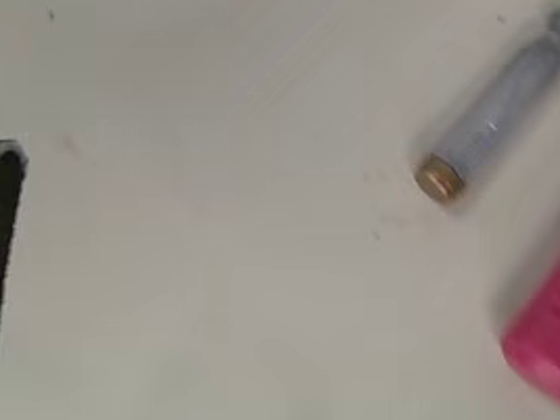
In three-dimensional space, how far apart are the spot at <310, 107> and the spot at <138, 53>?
1.9 inches

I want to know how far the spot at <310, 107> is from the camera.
8.6 inches

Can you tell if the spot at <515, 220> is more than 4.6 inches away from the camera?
Yes

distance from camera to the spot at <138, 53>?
8.3 inches

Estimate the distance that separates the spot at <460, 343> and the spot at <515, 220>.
1.4 inches

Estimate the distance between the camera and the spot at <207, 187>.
8.3 inches

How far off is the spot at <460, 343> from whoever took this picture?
8.4 inches

